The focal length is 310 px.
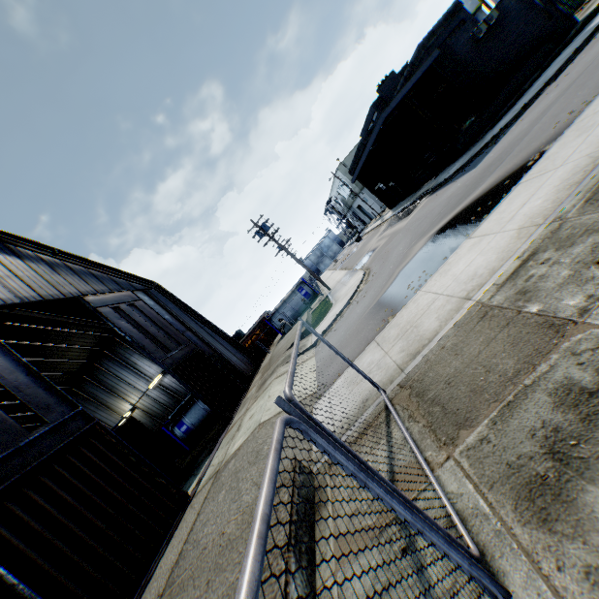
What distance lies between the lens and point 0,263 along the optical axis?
1451 cm

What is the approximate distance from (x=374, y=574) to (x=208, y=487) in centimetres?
853

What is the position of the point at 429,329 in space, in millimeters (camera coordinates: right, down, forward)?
(2683, 607, 6358)

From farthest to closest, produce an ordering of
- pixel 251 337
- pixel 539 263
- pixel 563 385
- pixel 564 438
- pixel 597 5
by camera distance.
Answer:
pixel 251 337 → pixel 597 5 → pixel 539 263 → pixel 563 385 → pixel 564 438

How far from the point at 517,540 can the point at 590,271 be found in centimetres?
325

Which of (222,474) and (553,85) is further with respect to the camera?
(553,85)

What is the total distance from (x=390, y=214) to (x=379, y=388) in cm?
3232

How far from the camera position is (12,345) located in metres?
20.3

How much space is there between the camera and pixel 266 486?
133 centimetres

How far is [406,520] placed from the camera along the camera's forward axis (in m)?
2.10

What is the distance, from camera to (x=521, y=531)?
8.11 feet

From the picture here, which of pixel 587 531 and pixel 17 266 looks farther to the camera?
pixel 17 266

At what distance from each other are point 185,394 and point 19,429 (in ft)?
62.6

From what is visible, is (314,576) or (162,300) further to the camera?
(162,300)

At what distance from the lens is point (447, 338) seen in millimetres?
5522

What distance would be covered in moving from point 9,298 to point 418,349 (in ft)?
53.3

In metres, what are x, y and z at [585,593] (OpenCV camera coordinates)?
(1.80, 1.85, 1.95)

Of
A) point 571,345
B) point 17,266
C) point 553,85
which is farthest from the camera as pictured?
point 17,266

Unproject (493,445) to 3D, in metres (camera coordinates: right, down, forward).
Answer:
(2.03, 1.52, 3.23)

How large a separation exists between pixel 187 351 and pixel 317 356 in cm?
969

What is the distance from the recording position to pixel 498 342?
431 cm

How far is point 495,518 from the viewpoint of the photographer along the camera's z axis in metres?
2.71

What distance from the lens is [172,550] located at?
8489 millimetres
